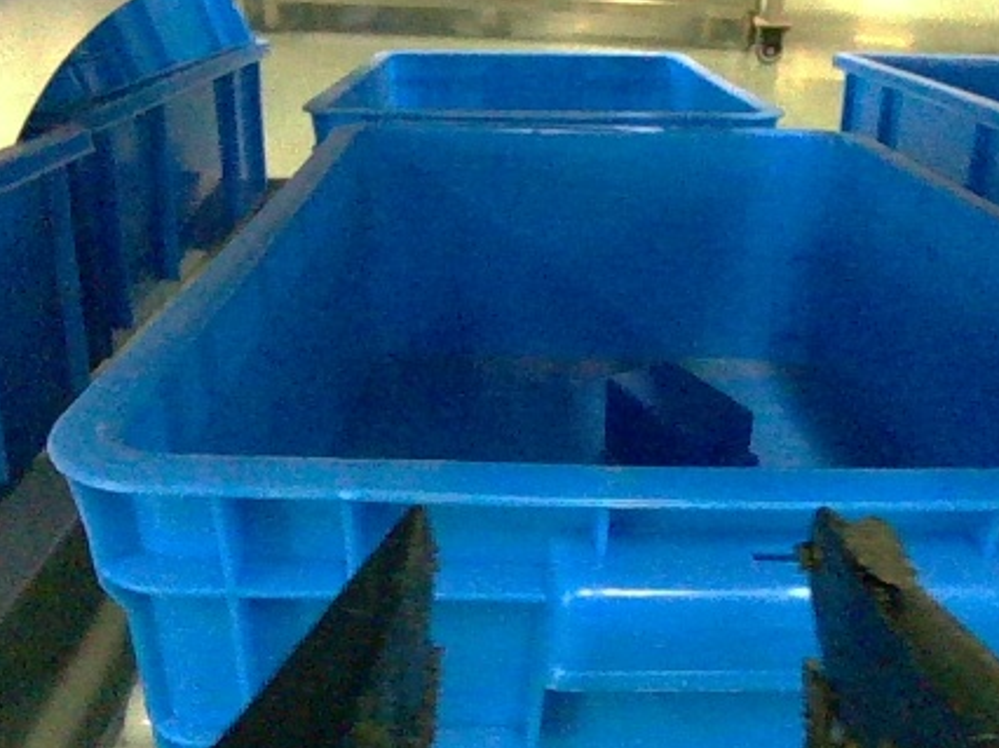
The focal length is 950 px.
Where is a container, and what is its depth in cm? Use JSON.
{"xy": [209, 434], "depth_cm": 27.3}
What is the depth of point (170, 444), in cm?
24.1
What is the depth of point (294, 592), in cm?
19.8
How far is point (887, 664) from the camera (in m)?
0.079
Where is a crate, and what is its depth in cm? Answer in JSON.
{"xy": [409, 87], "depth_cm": 101.0}
